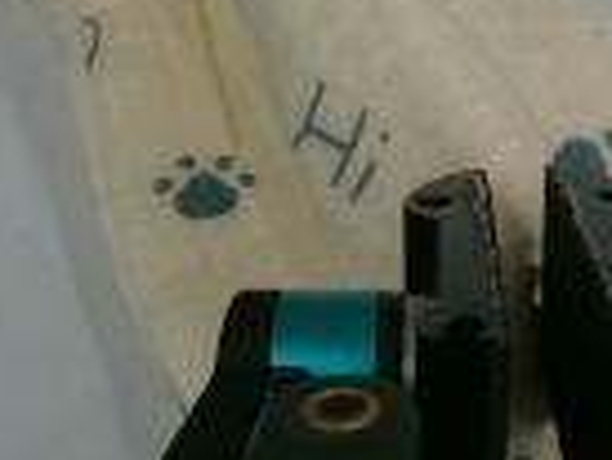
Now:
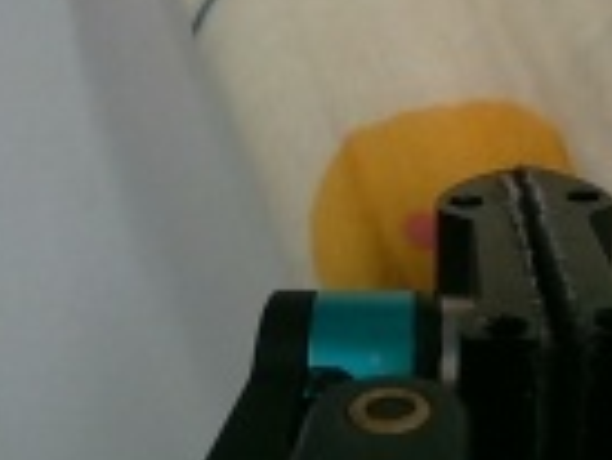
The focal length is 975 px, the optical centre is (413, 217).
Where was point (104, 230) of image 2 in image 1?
out of view
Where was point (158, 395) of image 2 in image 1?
out of view
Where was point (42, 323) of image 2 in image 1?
out of view
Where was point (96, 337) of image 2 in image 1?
out of view
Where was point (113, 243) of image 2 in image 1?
out of view
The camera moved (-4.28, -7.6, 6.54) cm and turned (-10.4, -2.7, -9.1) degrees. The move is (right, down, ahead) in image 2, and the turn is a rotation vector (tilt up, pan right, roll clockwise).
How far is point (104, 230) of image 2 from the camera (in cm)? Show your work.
Same point in image 1: out of view, so can't triangulate
Estimated depth ≈ 13.3 cm
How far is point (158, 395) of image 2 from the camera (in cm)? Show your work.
Same point in image 1: out of view, so can't triangulate
Estimated depth ≈ 12.3 cm
